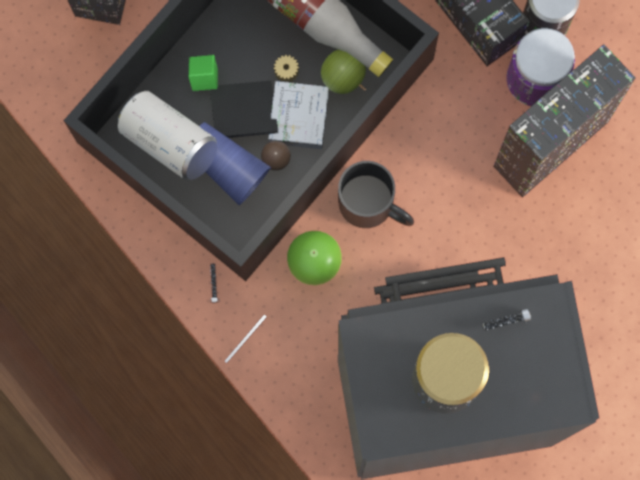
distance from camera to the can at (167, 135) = 2.2 m
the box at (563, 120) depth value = 2.1 m
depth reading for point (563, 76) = 2.2 m
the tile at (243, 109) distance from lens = 2.3 m
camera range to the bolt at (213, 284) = 2.3 m
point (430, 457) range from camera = 2.0 m
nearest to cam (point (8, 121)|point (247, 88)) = Point (247, 88)
